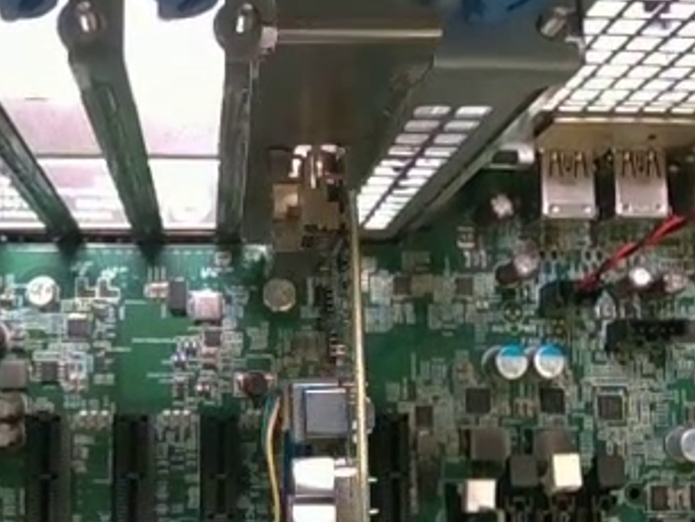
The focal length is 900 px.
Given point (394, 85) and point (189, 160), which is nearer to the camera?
point (394, 85)

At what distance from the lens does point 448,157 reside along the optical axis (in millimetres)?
163

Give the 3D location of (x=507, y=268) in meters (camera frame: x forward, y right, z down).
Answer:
(0.230, 0.039, 0.002)

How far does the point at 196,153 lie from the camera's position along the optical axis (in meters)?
0.159

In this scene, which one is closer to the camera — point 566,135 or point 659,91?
point 659,91

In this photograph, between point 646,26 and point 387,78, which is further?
point 646,26

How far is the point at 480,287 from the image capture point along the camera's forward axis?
9.14 inches

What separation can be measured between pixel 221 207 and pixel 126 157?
0.039 m

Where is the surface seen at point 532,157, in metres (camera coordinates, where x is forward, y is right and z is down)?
(0.214, 0.042, -0.023)

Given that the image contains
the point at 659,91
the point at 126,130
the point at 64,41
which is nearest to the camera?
the point at 64,41

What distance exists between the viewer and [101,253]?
0.719ft

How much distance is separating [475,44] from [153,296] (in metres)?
0.123

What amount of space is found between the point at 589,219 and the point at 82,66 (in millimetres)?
143

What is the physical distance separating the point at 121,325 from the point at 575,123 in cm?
11.6

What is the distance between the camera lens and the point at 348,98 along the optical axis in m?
0.133

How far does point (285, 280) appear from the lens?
22.4cm

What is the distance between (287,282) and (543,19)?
115 mm

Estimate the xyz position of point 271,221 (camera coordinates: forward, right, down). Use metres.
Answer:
(0.197, -0.017, -0.009)

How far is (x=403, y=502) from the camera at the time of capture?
0.216 metres

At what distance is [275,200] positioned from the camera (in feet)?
0.596

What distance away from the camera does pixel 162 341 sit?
0.713 feet

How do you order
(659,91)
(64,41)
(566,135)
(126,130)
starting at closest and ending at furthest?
(64,41), (126,130), (659,91), (566,135)

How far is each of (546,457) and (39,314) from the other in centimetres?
13.0
